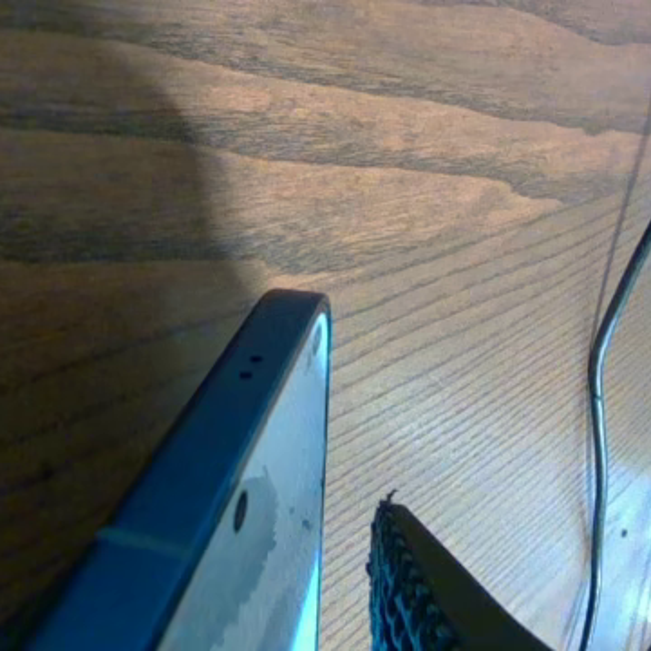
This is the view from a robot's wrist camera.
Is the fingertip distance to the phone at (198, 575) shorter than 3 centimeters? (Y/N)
N.
